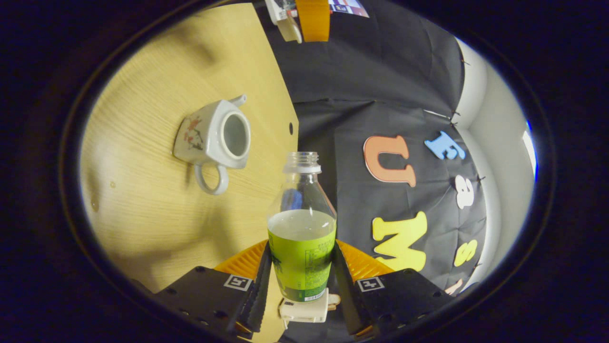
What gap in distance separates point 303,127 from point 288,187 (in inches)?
30.34

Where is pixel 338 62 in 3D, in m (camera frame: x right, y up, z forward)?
(0.178, 0.696, 0.596)

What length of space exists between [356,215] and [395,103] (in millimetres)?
954

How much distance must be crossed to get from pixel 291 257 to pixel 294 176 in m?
0.072

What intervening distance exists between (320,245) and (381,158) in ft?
2.423

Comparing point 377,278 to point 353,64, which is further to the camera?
point 353,64

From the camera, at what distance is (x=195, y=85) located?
121 mm

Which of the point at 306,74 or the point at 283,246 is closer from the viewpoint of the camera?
the point at 283,246

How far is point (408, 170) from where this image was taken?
68.3 centimetres

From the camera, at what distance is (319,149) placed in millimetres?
751

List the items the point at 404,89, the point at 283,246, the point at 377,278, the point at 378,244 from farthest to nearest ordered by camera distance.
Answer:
the point at 404,89
the point at 378,244
the point at 283,246
the point at 377,278

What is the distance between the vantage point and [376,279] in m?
0.061

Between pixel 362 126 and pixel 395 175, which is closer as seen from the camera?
pixel 395 175

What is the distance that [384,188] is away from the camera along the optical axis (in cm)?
64.3

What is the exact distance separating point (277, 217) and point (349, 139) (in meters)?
0.756

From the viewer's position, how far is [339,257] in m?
0.106

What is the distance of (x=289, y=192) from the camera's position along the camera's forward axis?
11.7cm

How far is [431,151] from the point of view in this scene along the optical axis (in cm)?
73.9

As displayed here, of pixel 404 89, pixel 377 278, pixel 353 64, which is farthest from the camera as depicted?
pixel 404 89

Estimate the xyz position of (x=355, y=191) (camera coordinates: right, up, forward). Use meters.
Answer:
(0.218, -0.080, 0.644)

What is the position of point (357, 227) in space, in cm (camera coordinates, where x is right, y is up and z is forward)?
(21.1, -24.5, 57.0)

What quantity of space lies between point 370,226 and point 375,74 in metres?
0.949

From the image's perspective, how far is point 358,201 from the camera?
0.622 meters
